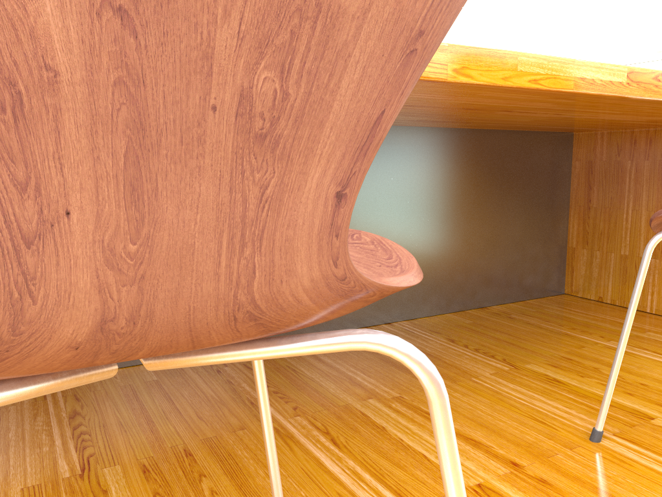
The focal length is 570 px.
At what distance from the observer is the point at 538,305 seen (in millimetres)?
1855

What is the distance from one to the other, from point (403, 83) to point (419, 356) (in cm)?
15

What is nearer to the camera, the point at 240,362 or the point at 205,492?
the point at 205,492

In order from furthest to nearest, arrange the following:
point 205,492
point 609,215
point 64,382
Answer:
point 609,215 > point 205,492 > point 64,382

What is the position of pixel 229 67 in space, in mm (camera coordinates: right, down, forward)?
(-40, -71, 225)

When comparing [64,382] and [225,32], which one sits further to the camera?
[64,382]

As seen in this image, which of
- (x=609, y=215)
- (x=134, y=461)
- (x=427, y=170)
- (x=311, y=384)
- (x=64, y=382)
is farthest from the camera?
(x=609, y=215)

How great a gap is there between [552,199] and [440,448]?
176cm

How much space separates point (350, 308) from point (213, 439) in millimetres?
735

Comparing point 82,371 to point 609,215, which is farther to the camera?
point 609,215

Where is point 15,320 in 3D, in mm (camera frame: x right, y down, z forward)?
(-119, 27, 217)

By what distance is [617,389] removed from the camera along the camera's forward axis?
1.16 metres

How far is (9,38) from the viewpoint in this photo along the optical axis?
0.19m

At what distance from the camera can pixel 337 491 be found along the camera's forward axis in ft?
2.64

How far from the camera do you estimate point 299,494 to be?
797 mm

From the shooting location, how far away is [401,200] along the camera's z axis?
162 cm

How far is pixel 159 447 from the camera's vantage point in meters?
0.93

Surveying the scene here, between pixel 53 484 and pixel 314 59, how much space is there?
32.1 inches

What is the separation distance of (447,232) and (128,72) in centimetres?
157

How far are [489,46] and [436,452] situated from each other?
905cm

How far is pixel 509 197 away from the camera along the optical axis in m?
1.83

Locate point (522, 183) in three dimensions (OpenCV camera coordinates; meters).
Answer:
(0.62, -0.21, 1.85)

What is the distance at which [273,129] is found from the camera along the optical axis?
244mm
